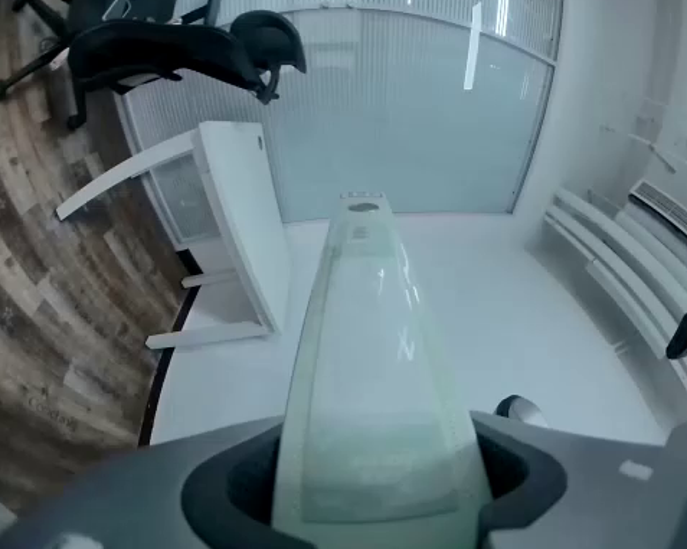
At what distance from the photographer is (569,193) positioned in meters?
1.057

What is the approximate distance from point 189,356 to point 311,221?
0.979m

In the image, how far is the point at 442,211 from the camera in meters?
1.318

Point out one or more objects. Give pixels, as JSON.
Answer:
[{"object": "board", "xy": [372, 360]}]

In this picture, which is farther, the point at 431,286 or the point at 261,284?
the point at 431,286

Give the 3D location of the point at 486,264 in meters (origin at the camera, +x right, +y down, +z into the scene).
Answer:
(0.972, -0.097, 1.305)

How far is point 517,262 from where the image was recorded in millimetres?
1313

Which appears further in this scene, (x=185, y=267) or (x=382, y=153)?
(x=185, y=267)

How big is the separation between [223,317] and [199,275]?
411 millimetres

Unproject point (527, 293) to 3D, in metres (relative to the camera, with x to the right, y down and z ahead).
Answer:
(1.155, 0.083, 1.072)

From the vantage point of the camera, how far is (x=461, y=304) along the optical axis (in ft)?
3.426

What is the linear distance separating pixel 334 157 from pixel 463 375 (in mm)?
1217

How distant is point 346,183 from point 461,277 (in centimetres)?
87.5

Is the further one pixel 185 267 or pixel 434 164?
pixel 185 267

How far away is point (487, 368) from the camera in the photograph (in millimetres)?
754

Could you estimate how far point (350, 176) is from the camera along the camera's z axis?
1.167 metres

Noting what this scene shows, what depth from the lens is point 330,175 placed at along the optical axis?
3.800ft

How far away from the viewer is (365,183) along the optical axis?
1.197 meters
